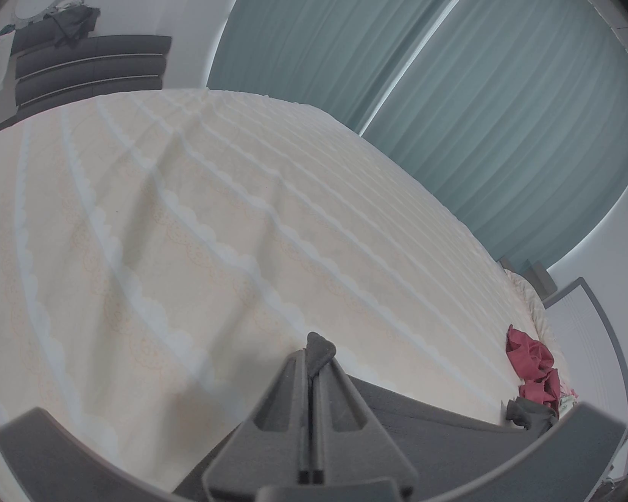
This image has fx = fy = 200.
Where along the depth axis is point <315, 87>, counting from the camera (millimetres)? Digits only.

1181

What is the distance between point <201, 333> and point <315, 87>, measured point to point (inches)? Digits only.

64.9

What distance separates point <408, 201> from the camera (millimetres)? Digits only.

549

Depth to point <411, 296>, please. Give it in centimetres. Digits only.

25.5

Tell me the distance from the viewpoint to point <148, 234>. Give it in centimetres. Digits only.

13.2

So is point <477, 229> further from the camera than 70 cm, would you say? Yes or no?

Yes

